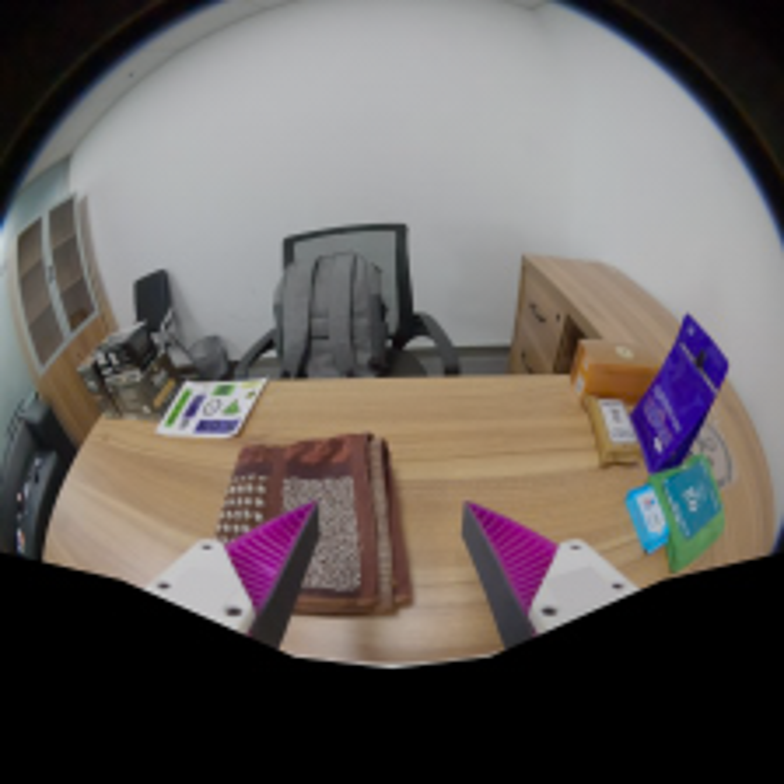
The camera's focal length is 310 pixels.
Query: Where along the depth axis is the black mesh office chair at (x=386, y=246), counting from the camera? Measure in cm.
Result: approx. 88.4 centimeters
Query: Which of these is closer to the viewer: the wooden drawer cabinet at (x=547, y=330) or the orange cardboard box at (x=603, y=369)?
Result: the orange cardboard box
